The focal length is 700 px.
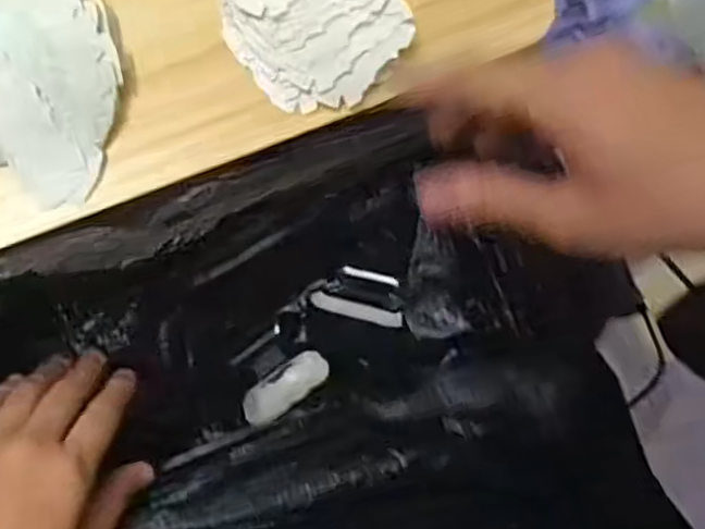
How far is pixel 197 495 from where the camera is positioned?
13.81 inches

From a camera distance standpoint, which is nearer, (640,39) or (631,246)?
(631,246)

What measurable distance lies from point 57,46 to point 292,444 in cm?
23.9

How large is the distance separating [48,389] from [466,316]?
23.2cm

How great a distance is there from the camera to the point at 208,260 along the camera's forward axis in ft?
1.363

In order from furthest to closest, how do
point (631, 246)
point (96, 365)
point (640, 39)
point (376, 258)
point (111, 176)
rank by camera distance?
point (640, 39), point (376, 258), point (111, 176), point (96, 365), point (631, 246)

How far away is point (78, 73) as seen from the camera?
1.079 feet

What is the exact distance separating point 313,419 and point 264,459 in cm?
3.4

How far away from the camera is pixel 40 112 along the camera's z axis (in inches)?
12.92

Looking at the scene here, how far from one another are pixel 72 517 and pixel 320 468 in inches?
5.43

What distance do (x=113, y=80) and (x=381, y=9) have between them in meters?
0.144

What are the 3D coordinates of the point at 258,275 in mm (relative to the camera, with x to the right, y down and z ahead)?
(-65, 7, 458)

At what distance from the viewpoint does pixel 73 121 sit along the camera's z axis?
0.336 metres

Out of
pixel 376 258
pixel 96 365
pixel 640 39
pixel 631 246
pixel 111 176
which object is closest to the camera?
pixel 631 246

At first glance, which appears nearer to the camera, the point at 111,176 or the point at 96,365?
the point at 96,365

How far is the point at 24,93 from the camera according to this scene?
32.2 cm

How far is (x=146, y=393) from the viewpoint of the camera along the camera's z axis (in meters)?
0.408

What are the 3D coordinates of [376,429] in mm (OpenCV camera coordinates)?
(9, 86, 383)

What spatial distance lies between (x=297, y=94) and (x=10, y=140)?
153 mm

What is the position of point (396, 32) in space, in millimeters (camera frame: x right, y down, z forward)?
(21, -122, 365)

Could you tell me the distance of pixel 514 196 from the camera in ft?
0.844

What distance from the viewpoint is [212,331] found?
17.39 inches

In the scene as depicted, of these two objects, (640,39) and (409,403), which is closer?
(409,403)
